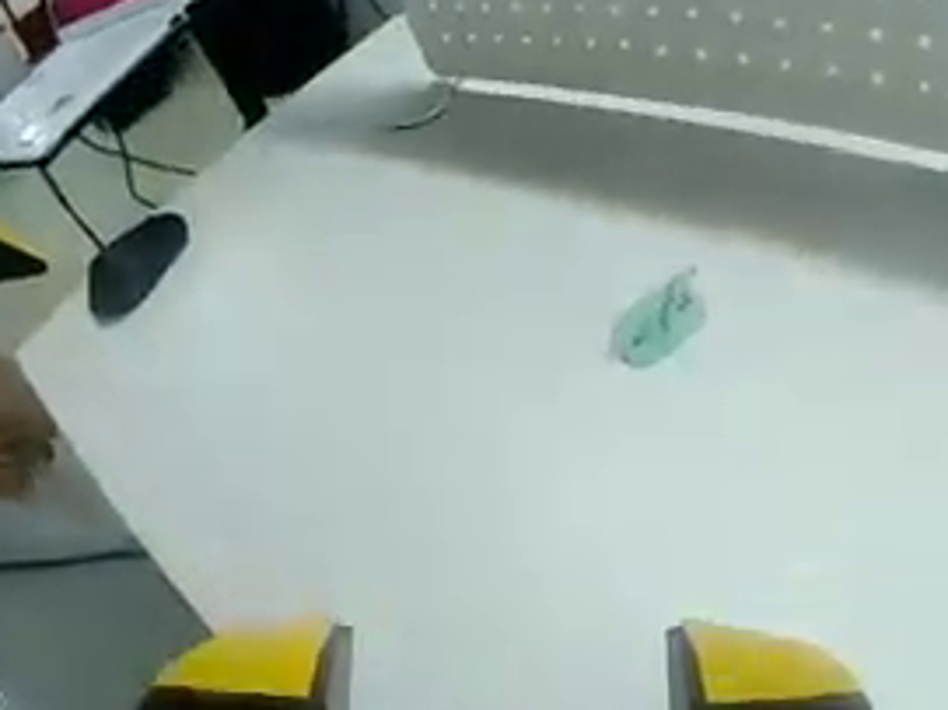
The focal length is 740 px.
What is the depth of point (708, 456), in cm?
27.3
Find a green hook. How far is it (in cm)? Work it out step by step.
Location: (659, 320)
Edges: (611, 356), (701, 296)
Apparent size = √((701 - 611)² + (356 - 296)²) = 108 px
Actual size ≈ 5.0 cm
Distance from the camera = focal length · actual size / apparent size = 740 · 5.0 / 108 = 34.3 cm
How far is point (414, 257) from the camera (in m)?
0.426
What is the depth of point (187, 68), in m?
3.450
